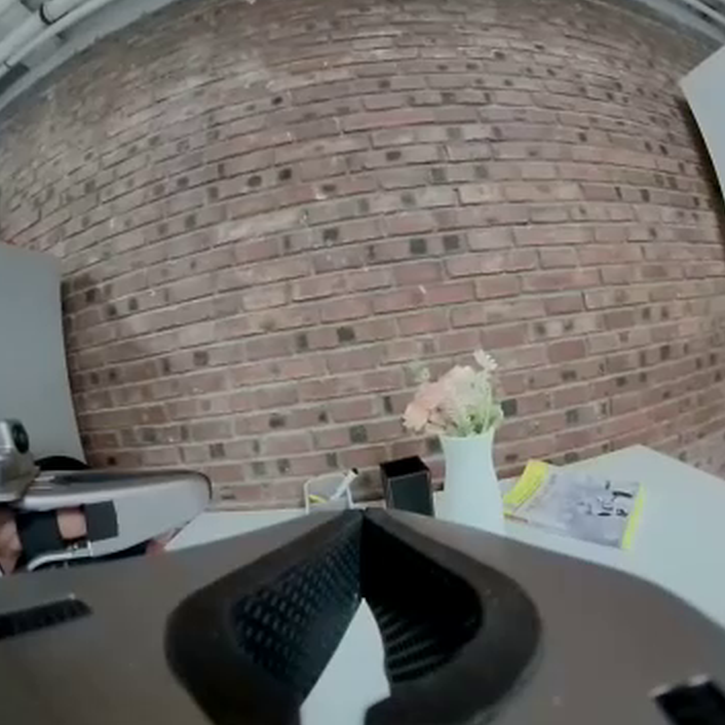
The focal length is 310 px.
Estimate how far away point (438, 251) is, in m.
0.683
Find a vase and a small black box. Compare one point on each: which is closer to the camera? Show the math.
Vase: pixel (475, 500), depth ~ 40.0 cm
Small black box: pixel (405, 479), depth ~ 57.1 cm
Comparison: 40.0 < 57.1
Answer: vase
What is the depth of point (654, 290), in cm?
68.3
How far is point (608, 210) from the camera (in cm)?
66.8
